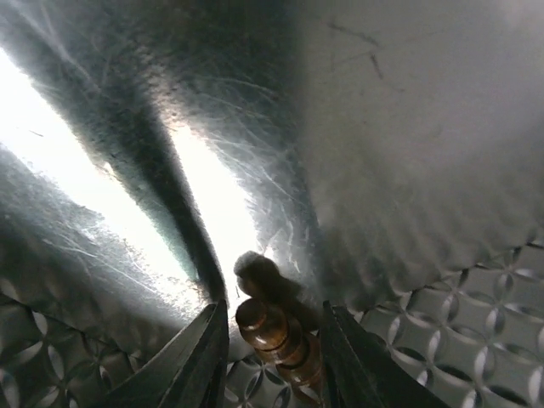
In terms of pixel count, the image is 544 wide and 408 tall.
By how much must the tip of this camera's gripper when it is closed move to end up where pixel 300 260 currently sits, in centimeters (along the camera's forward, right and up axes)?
(0.3, 0.7, 1.7)

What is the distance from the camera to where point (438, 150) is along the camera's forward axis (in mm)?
82

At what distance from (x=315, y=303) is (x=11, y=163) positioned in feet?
0.300

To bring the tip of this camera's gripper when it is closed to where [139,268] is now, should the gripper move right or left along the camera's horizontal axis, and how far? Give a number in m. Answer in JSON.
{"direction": "left", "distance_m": 0.036}

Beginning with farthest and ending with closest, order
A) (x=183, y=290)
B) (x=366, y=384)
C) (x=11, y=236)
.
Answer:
(x=183, y=290)
(x=11, y=236)
(x=366, y=384)

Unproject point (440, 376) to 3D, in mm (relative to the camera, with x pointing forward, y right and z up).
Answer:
(94, 48, -49)

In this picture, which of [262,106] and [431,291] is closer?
[262,106]

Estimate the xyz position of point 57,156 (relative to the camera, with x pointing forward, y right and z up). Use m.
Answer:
(0.065, -0.043, 0.010)

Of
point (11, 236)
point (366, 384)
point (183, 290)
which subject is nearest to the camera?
point (366, 384)

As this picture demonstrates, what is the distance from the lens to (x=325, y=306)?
0.088 m

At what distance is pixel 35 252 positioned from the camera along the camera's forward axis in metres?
0.079

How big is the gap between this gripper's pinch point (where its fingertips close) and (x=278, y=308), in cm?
0.7

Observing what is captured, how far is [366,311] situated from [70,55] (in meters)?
0.110

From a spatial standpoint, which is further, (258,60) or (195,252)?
(195,252)

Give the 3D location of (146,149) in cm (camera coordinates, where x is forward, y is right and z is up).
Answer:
(6.8, -2.6, 1.2)

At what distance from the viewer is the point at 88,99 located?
0.196 feet

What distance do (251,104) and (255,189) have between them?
0.021 meters

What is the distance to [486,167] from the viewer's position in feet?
0.290

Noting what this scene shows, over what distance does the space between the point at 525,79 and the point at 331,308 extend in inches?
2.70

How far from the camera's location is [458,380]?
0.303 feet

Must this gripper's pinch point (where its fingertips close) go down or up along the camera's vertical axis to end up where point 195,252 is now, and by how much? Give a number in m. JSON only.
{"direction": "up", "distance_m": 0.021}

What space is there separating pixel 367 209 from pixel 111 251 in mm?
67

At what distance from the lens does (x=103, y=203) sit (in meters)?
0.074

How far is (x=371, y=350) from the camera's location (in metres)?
0.064

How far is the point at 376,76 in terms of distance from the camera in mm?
66

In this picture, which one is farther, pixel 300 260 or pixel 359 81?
pixel 300 260

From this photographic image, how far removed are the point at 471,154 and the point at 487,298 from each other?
0.158 feet
